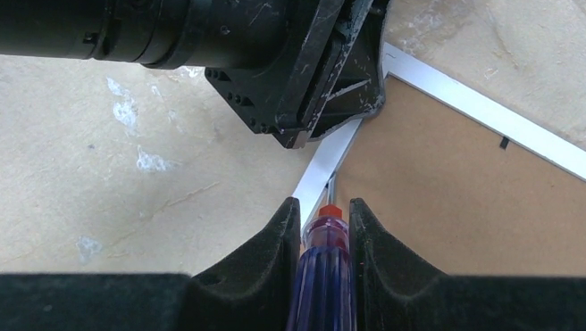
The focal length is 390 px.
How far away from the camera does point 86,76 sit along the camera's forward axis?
261 millimetres

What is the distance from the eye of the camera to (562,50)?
0.234 m

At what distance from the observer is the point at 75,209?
263mm

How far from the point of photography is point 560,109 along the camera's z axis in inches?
9.23

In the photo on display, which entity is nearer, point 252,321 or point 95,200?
point 252,321

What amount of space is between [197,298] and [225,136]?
216 millimetres

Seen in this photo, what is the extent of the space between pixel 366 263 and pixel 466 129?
17.9 centimetres

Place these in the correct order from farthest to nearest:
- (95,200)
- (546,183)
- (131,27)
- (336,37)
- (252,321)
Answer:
1. (95,200)
2. (546,183)
3. (336,37)
4. (131,27)
5. (252,321)

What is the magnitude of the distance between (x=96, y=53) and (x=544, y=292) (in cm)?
11.8

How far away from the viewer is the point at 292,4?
0.421 feet

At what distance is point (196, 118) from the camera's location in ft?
0.837

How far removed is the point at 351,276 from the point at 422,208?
0.436 ft

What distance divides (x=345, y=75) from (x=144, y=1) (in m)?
0.100

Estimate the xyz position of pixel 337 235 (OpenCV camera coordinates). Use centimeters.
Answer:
(1.5, 2.4, 13.1)

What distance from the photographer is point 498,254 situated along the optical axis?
23.1cm

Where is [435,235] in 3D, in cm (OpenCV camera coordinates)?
(8.9, 4.4, 23.5)

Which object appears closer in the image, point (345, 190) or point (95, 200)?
point (345, 190)

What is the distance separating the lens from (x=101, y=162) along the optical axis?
0.857ft

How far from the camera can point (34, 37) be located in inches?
3.84

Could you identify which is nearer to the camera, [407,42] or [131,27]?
[131,27]

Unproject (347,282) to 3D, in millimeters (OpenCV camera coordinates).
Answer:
(17, 35, 116)

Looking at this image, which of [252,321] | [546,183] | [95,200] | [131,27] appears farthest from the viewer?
[95,200]

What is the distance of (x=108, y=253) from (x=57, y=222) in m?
0.039
